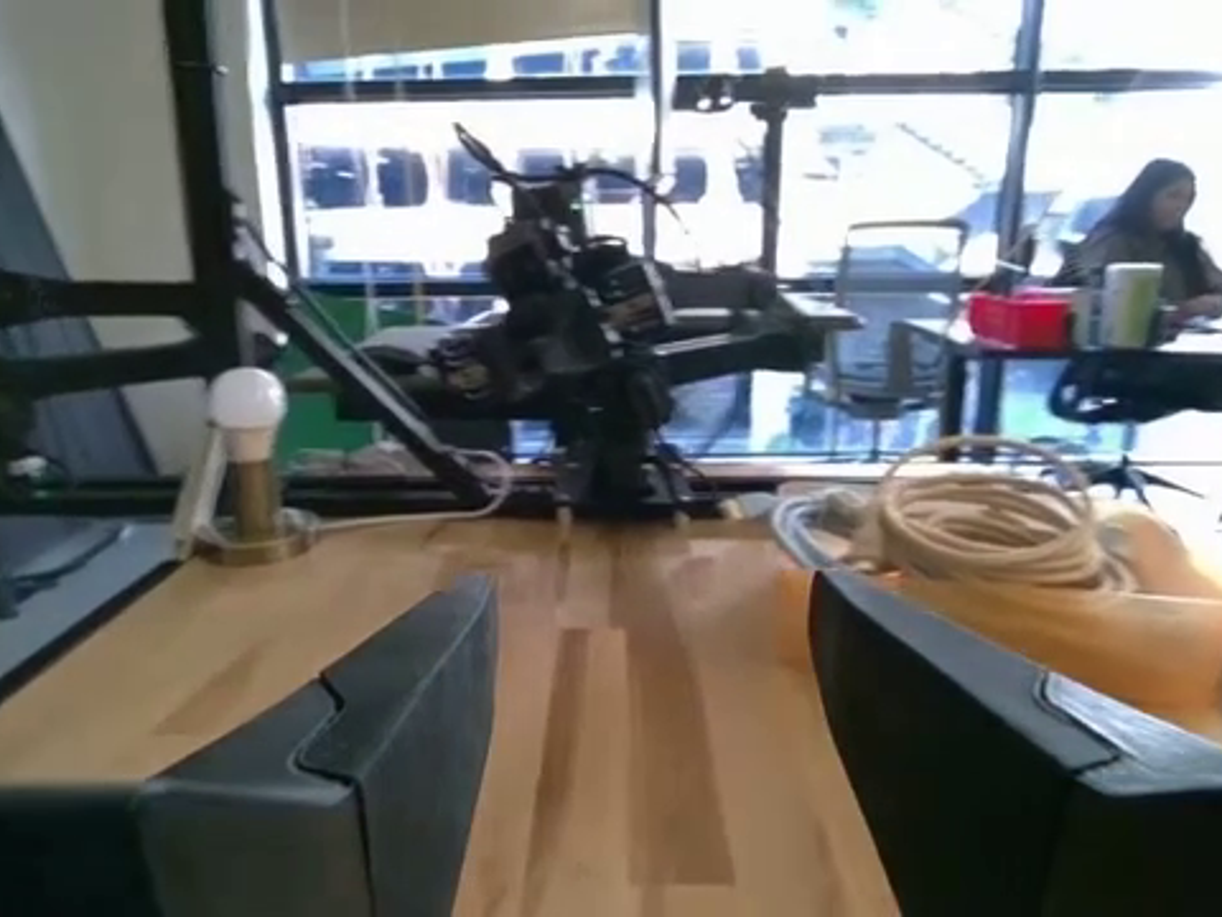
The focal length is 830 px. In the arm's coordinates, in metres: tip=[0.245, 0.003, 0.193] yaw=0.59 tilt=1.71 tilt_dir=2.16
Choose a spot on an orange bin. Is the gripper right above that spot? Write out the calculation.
Orange bin: at (1134, 648)
Going straight down, the gripper lands: below the image
Offset right in the image ≈ 0.285 m
Offset up in the image ≈ 0.309 m
Image right, in the arm's axes = (cos(yaw), sin(yaw)) = (cos(0.59), sin(0.59)) = (0.831, 0.556)
Image up, in the arm's axes = (-sin(yaw), cos(yaw)) = (-0.556, 0.831)
Move = offset right × image right + offset up × image up = 0.285 × (0.831, 0.556) + 0.309 × (-0.556, 0.831) = (0.065, 0.415) m
New position = tip + move = (0.245, 0.003) + (0.065, 0.415) = (0.310, 0.418) m
Distance to move = √(0.065² + 0.415²) = 0.420 m
Lined up (within 0.02 m)? 0.420 ≥ 0.02, so no
